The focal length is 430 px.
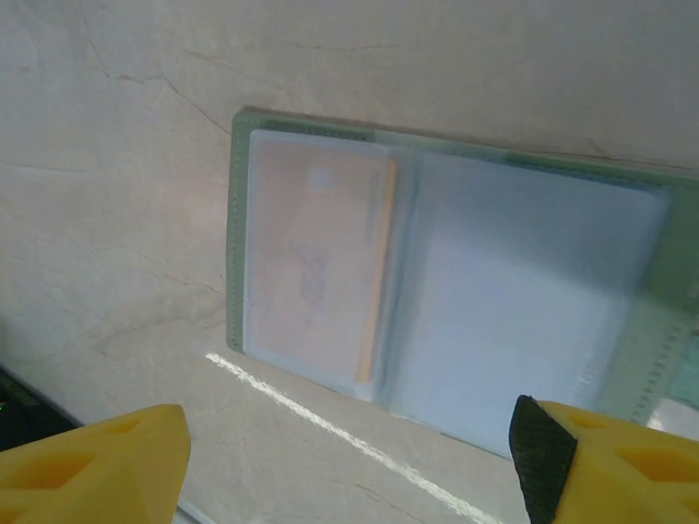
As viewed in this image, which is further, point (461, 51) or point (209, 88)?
point (209, 88)

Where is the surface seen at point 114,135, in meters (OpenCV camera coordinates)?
(-0.108, -0.060, 0.200)

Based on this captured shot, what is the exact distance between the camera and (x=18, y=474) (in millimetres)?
65

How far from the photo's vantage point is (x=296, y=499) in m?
0.215

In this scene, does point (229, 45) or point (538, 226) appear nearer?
point (538, 226)

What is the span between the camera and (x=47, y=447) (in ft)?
0.231

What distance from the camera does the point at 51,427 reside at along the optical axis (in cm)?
29.7

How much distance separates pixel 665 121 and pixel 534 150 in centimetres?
3.1

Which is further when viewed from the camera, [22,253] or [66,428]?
[66,428]

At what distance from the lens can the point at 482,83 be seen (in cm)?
12.6

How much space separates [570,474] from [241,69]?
160mm

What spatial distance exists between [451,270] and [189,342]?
142 mm

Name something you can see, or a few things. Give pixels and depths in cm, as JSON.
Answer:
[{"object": "tan card", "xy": [316, 263], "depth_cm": 16.4}]

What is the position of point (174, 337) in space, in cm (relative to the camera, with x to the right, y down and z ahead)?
(-8.8, 3.9, 22.1)

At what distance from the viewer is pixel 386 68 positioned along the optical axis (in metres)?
0.137

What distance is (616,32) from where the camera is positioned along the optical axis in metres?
0.109

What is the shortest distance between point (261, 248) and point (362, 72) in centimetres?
7.8

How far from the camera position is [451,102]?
0.131m
